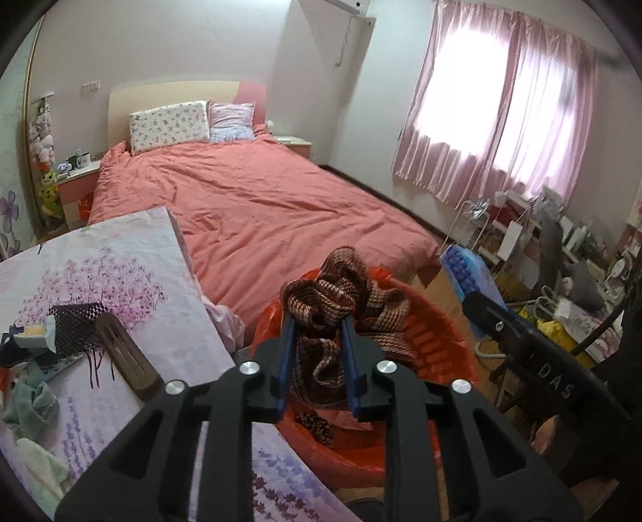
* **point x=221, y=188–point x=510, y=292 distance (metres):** 1.92
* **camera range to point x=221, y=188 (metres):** 1.07
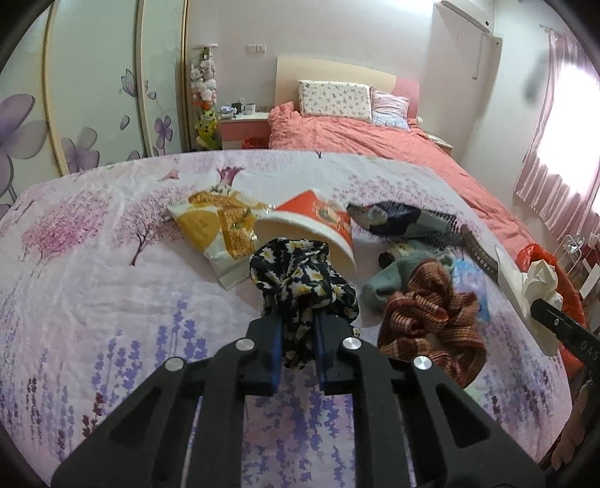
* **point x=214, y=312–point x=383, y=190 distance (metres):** 0.29
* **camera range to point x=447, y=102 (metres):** 1.90
